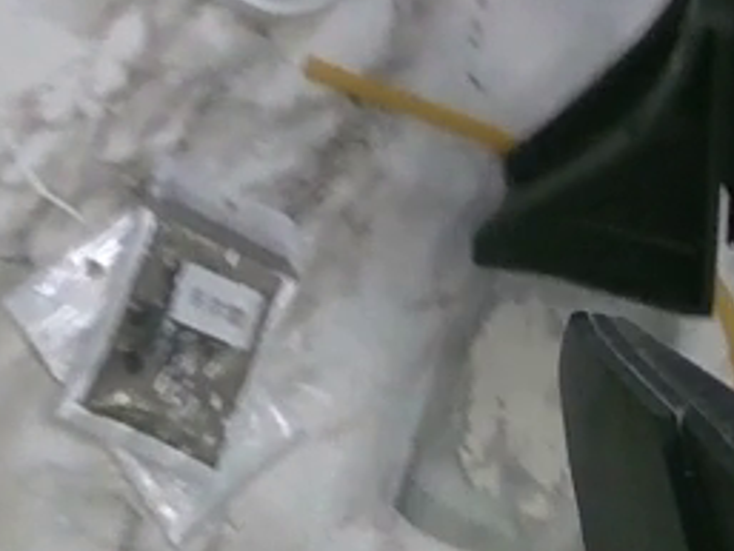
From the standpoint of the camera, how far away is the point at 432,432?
45.1 cm

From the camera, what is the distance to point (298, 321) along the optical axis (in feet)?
1.410

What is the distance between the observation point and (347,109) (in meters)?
0.453

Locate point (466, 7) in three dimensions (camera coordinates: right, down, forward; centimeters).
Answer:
(3.9, -10.8, 49.1)

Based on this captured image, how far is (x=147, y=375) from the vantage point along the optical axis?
0.386 metres

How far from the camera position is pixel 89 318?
38.5cm

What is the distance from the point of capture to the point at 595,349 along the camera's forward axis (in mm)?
136

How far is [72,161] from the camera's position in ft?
1.293

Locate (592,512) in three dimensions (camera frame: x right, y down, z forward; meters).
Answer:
(0.024, 0.026, 0.138)

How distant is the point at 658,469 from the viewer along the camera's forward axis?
11.3cm

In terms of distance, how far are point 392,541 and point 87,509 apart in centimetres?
11.1

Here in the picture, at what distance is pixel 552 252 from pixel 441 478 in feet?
0.317

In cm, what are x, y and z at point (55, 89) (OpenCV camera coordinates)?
(-10.1, -6.0, 39.4)

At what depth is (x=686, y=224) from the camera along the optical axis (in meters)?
0.379

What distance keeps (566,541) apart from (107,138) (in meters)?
0.228
